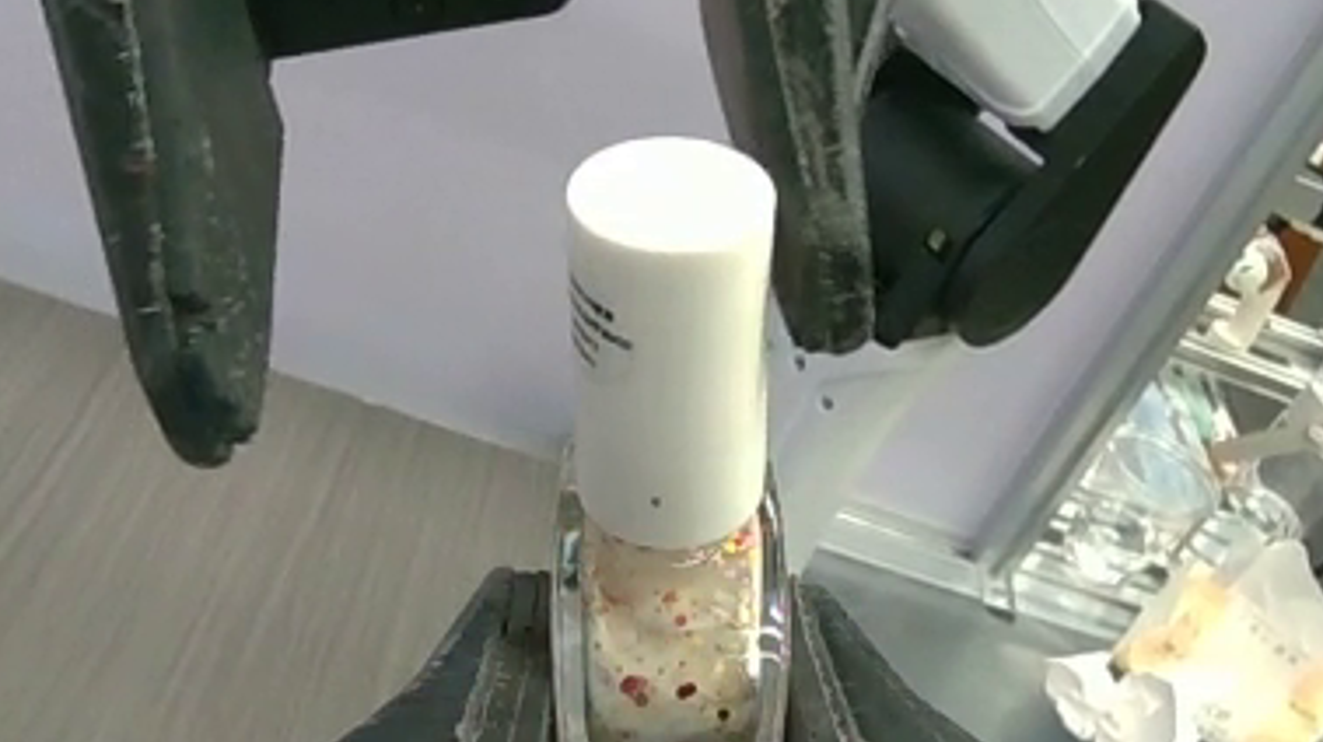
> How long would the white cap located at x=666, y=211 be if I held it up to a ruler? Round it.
0.03 metres.
